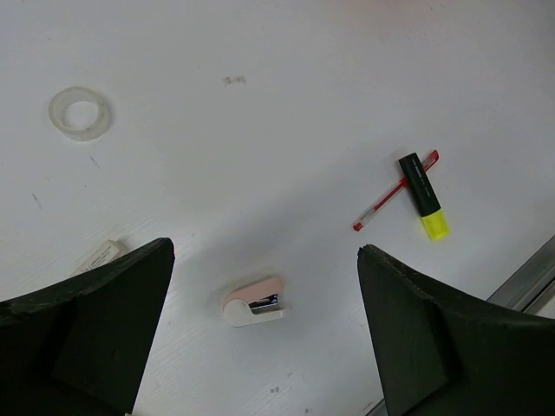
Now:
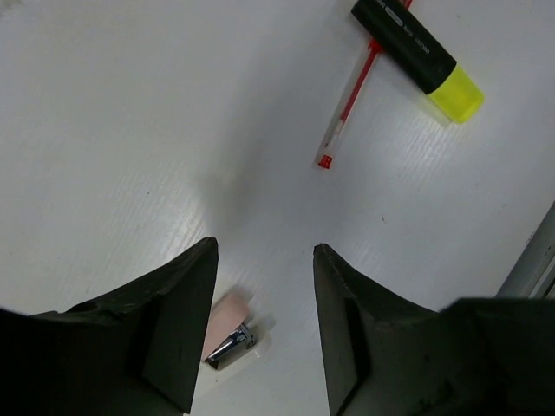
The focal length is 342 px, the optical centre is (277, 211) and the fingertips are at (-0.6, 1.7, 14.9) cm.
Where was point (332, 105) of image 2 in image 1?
[370, 200]
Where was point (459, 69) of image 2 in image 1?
[441, 211]
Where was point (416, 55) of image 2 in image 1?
[423, 195]
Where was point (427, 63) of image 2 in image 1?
[426, 201]
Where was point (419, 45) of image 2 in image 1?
[425, 190]
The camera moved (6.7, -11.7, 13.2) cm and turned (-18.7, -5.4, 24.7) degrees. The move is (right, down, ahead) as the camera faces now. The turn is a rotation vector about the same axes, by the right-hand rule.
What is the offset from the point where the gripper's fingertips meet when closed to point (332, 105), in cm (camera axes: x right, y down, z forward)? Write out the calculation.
Same point in image 1: (370, 200)
Lens distortion: small
Without the rotation = (370, 200) rotated by (18.7, 5.4, -24.7) degrees = (374, 33)
Disparity in y = 33 - 105 = -72 px
Pixels from centre = 33 - 211 = -178 px
Depth = (focal length * move down - pixels from centre * move ahead) / disparity = (342 * (-11.7) - (-178) * 13.2) / (-72) = (-4001.4 - (-2349.6)) / (-72) = -1651.8 / (-72) = 22.9 cm
Right of the camera = (x - centre x) * depth / focal length = (332 - 277) * 22.9 / 342 = 3.7 cm
Down from the camera = (y - centre y) * depth / focal length = (105 - 211) * 22.9 / 342 = -7.1 cm
From the fingertips = (right, down, depth) - fingertips = (3.7, -7.1, 22.9) - (-0.6, 1.7, 14.9) = (4.3, -8.8, 8.0) cm
Would closing now pinch that exact spot? no
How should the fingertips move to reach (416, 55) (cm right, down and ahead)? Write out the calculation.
Same point in image 1: (423, 195)
Lens distortion: small
Without the rotation = (423, 195) rotated by (18.7, 5.4, -24.7) degrees = (431, -3)
Disparity in y = -3 - 55 = -58 px
Pixels from centre = -3 - 211 = -214 px
Depth = (focal length * move down - pixels from centre * move ahead) / disparity = (342 * (-11.7) - (-214) * 13.2) / (-58) = (-4001.4 - (-2824.8)) / (-58) = -1176.6 / (-58) = 20.3 cm
Right of the camera: about 8.4 cm
Down from the camera: about -9.3 cm
From the fingertips = (right, down, depth) - fingertips = (8.4, -9.3, 20.3) - (-0.6, 1.7, 14.9) = (9.0, -11.0, 5.4) cm
Would closing now pinch that exact spot? no
